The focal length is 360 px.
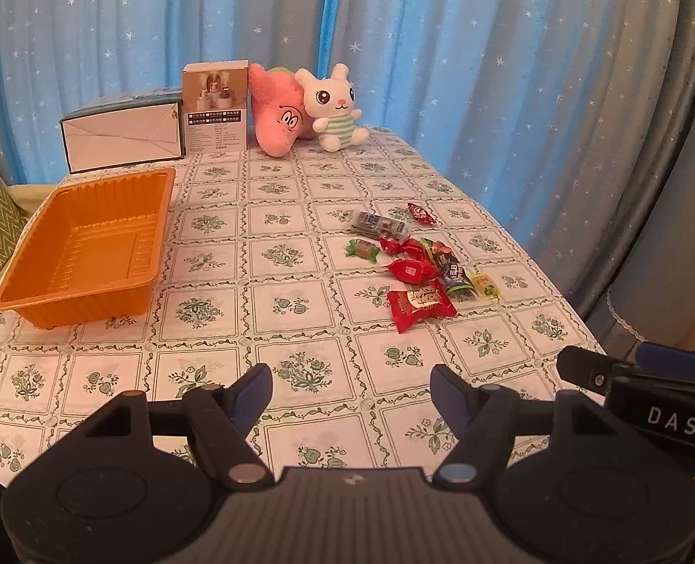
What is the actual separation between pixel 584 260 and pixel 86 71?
184.3cm

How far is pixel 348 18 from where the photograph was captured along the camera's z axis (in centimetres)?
71.0

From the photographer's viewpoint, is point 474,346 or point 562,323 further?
point 562,323

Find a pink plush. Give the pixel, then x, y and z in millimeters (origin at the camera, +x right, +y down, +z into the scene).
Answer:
[278,115], at (-143, -342, 673)

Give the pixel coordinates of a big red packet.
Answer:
[421,308]

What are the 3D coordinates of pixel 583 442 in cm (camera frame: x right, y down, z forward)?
(5.1, 3.5, 6.0)

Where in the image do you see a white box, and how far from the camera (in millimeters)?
(121,139), 583 millimeters

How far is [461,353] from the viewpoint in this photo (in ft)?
1.19

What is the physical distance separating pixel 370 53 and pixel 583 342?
0.81 meters

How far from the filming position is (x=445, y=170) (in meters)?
1.07

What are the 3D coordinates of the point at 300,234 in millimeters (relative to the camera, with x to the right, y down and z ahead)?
(-65, -65, 490)

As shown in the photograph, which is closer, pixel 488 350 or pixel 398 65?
pixel 488 350

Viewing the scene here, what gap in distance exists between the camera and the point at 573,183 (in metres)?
1.04

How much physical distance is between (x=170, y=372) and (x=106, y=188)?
33.6 centimetres

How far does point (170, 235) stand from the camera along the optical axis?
1.511 ft

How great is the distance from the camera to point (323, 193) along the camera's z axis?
22.86 inches

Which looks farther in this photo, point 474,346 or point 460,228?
point 460,228

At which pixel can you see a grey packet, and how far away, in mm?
[380,225], 493 mm

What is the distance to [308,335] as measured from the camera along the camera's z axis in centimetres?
36.0

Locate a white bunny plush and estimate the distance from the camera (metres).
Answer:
(336, 111), 0.675 metres

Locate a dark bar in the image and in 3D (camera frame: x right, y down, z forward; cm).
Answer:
(457, 280), at (13.4, -0.2, 42.7)

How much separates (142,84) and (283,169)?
636mm

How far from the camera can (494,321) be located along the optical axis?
0.40 metres
